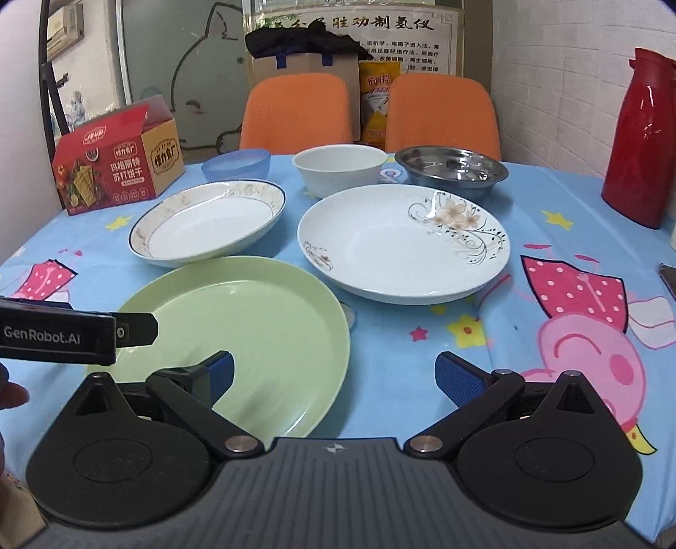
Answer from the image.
red cracker box (x, y)	[118, 169]
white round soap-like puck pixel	Can't see any white round soap-like puck
lens-to-steel dish distance (centimetres)	38.7
pixel [486, 248] depth (centimetres)	25.2
the green plate seen at [237, 334] camera range (centimetres)	20.5
